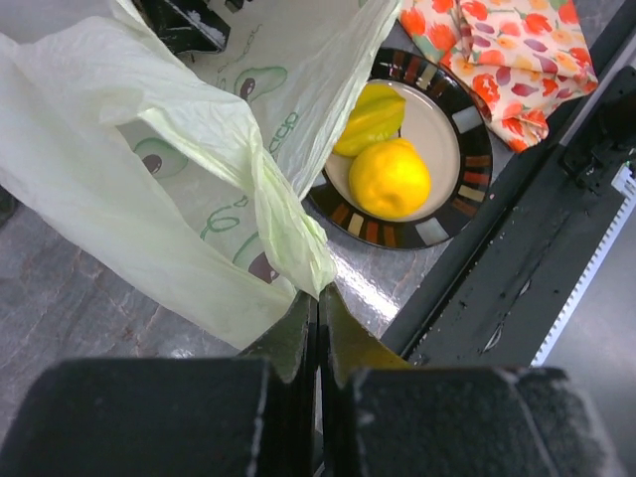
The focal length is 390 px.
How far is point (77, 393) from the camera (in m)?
0.032
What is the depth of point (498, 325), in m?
0.416
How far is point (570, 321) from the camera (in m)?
0.441
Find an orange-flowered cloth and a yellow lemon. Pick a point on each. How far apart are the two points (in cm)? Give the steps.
Orange-flowered cloth: pixel (518, 52), depth ≈ 43.9 cm
Yellow lemon: pixel (390, 178), depth ≈ 34.5 cm
Offset across the image ≈ 22.8 cm
Depth offset = 43.9 − 34.5 = 9.4 cm
Straight-line distance = √(offset across the image² + depth offset²) = √(22.8² + 9.4²) = 24.7 cm
